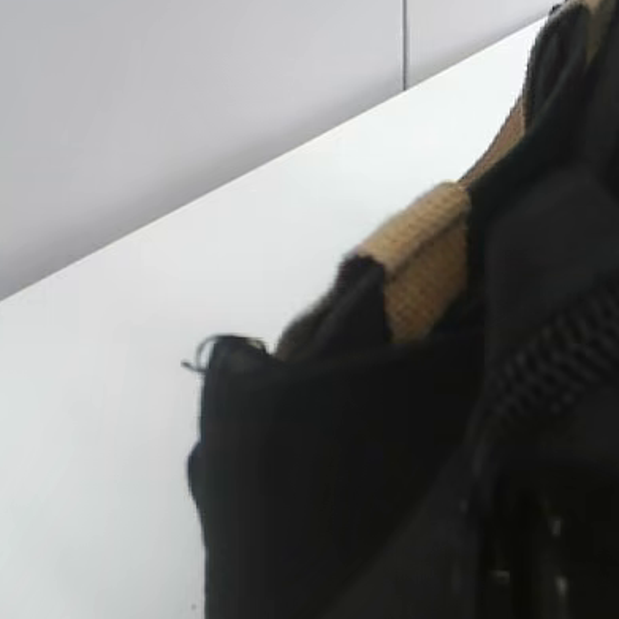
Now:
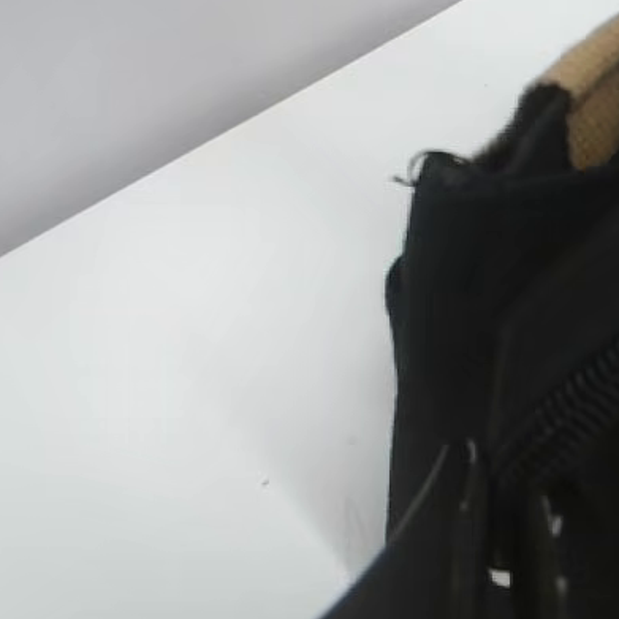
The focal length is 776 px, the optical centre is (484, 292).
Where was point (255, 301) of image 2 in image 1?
[96, 447]
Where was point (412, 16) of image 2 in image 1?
[287, 144]
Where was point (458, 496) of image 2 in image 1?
on the gripper
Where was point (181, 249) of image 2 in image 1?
[17, 390]
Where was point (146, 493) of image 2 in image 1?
out of view
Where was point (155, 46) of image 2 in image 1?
[3, 175]
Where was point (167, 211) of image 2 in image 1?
[5, 347]
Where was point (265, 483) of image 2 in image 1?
out of view
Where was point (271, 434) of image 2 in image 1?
[102, 601]
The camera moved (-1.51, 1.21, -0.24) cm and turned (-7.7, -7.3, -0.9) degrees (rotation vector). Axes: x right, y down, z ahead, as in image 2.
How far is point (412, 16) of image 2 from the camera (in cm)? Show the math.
In image 1: (287, 144)
Lens distortion: small
Corrected for the turn = (287, 144) rotated by (7.7, 7.3, 0.9) degrees = (388, 35)
Disparity in x = 388 − 412 = -24 px
Pixels from centre = 388 − 484 = -96 px
Depth = (focal length × move right − pixels from centre × move ahead) ÷ disparity = (776 × (-1.51) − (-96) × (-0.24)) ÷ (-24) = (-1171.76 − 23.04) ÷ (-24) = -1194.8 ÷ (-24) = 49.8 cm
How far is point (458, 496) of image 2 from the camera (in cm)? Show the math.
In image 1: it moves with the camera, so can't triangulate
Estimated depth ≈ 9.8 cm
